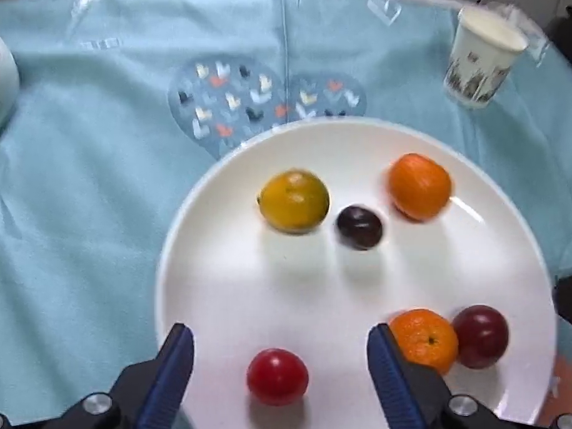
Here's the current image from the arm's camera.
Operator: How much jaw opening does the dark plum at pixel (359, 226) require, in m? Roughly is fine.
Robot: ~0.03 m
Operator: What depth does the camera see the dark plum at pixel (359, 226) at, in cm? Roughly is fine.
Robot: ~23 cm
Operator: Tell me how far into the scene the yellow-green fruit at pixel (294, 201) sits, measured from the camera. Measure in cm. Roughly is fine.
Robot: ~22 cm
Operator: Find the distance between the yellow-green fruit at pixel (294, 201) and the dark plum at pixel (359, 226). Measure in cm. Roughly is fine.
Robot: ~4 cm
